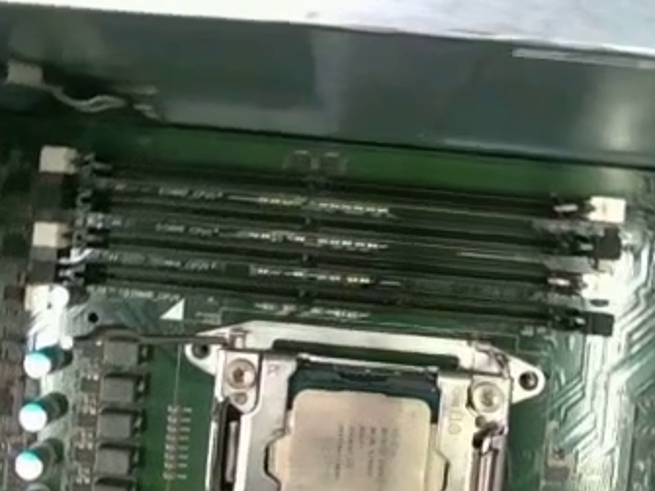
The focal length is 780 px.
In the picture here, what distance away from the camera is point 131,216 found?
224mm

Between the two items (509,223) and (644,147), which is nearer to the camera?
(644,147)

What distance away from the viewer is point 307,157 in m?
0.225

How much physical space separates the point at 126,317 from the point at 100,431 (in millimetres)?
33

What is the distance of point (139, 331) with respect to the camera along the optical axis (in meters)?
0.226

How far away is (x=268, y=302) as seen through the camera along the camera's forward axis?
225mm

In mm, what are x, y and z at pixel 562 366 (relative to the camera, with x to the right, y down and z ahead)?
(68, 35, 226)

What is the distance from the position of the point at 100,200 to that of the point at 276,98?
6.9 cm

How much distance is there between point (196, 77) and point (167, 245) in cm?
6.7

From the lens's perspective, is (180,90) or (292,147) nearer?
(180,90)

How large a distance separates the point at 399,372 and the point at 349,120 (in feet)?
0.241

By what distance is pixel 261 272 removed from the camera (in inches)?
8.86

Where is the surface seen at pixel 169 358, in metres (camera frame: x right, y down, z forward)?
(-0.046, 0.033, 0.226)

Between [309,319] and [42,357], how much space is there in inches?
3.03

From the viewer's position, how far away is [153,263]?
0.738 feet

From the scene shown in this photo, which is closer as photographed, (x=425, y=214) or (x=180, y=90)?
(x=180, y=90)

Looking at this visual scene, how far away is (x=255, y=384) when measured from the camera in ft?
0.727

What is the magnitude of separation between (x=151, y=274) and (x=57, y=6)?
0.154 metres

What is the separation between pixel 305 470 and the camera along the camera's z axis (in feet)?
0.715

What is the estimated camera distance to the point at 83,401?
0.226 m

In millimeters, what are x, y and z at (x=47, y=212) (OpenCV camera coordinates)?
(-77, -9, 213)
